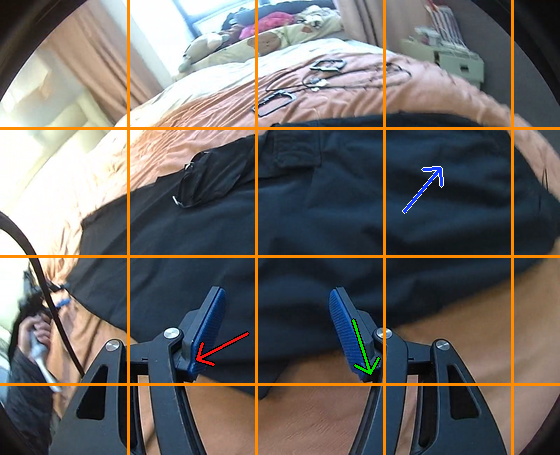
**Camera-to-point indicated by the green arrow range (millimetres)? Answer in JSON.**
{"estimate_mm": 62}

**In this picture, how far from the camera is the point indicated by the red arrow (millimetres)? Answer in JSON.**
{"estimate_mm": 69}

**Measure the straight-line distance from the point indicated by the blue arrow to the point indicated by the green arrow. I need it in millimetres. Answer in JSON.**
{"estimate_mm": 208}

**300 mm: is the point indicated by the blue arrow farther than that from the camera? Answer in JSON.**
{"estimate": false}

